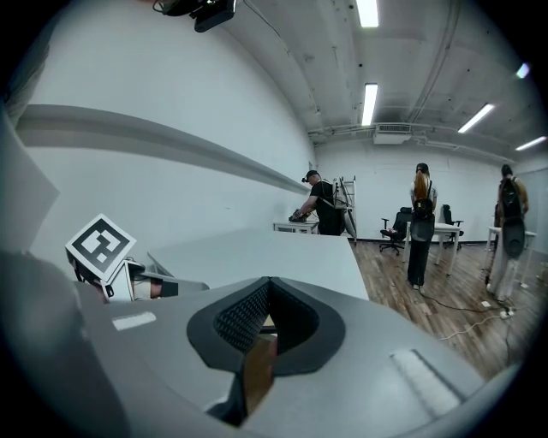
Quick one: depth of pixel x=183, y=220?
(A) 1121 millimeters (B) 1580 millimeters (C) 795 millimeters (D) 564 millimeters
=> (C)
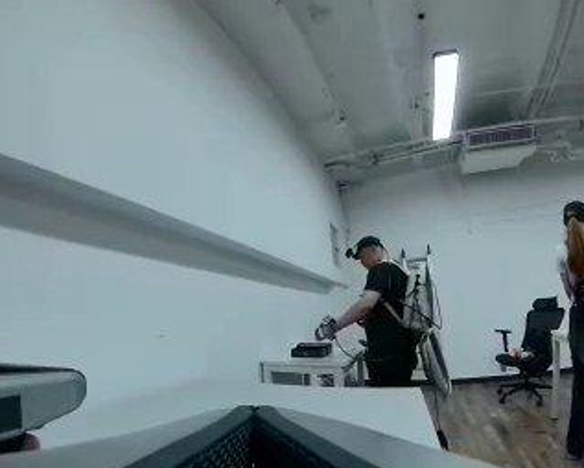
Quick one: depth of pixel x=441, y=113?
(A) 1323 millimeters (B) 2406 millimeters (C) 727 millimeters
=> (B)
